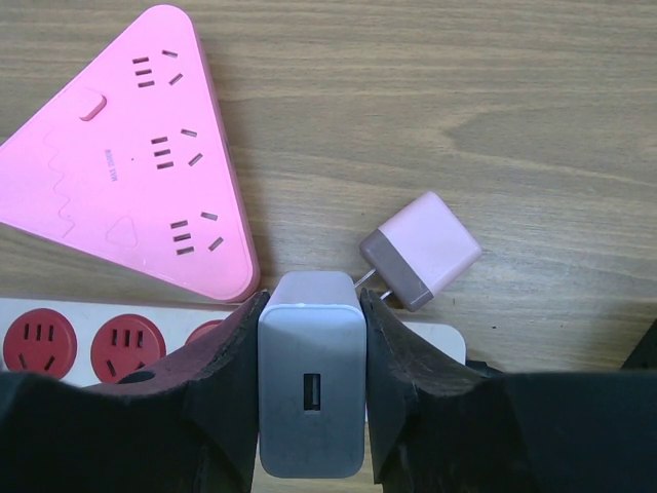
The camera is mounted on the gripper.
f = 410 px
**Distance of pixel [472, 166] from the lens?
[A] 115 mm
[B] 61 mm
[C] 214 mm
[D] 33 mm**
[C] 214 mm

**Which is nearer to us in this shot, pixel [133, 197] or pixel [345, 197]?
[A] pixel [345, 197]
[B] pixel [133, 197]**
[B] pixel [133, 197]

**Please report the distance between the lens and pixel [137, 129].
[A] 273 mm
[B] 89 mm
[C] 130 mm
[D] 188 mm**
[D] 188 mm

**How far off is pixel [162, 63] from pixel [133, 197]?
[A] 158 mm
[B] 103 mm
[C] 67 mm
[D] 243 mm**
[C] 67 mm

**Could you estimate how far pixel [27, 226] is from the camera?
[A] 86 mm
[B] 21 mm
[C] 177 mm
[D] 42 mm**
[C] 177 mm

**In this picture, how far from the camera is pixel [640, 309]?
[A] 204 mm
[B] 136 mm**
[A] 204 mm

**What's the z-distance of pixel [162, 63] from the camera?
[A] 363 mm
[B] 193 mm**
[B] 193 mm

